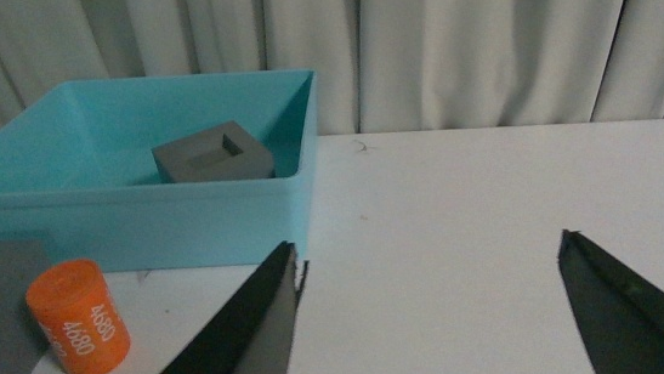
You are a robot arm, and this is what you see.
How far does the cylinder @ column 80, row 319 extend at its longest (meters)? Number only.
0.092
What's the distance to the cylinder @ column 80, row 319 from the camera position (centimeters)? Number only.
33.1
